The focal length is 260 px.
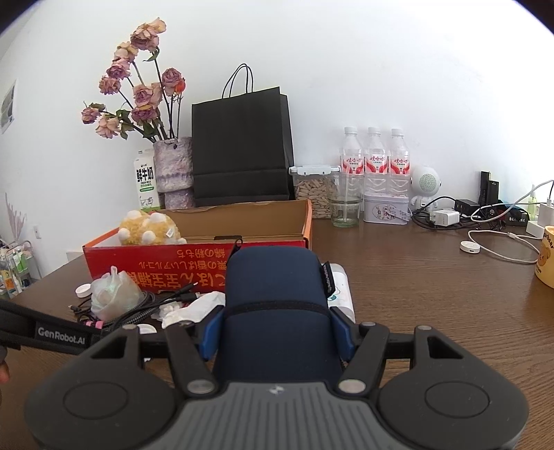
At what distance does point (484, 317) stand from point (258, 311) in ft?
0.83

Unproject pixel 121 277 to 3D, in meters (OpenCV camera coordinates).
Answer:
(-0.168, 0.029, 0.239)

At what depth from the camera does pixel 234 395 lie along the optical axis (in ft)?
0.17

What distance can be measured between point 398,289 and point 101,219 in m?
1.11

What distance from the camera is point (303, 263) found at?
151 millimetres

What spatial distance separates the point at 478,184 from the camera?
1.862ft

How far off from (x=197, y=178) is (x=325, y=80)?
433mm

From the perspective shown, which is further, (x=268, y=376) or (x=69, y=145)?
(x=69, y=145)

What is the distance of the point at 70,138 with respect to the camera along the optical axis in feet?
2.64

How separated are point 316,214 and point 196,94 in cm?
51.9

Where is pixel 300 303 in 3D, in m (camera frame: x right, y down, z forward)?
(0.011, 0.026, 0.124)

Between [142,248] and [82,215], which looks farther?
[82,215]

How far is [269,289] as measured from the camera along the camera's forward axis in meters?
0.13

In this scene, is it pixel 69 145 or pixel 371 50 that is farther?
pixel 69 145

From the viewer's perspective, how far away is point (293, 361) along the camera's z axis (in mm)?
100

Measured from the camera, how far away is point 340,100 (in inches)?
23.09

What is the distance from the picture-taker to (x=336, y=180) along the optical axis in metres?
0.56

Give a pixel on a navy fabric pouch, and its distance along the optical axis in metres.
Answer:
(277, 312), 0.119 metres
